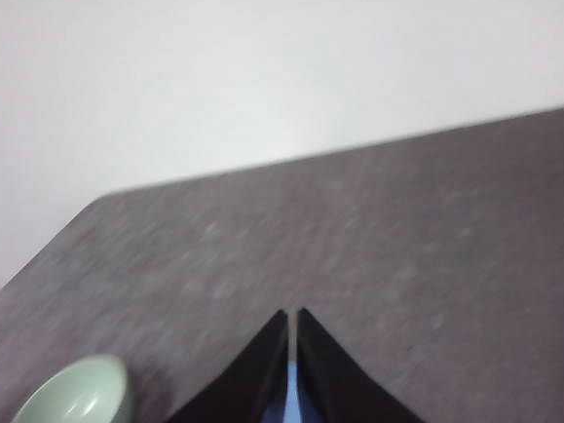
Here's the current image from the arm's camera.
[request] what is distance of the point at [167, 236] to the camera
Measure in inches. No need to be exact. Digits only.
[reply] 31
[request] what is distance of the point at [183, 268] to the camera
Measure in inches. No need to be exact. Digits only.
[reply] 27
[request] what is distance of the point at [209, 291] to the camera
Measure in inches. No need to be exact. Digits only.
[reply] 24
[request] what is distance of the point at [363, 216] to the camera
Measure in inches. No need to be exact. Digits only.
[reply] 24
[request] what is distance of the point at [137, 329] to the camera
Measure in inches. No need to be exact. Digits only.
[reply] 23
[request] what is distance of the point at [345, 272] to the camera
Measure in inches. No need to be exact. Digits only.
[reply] 21
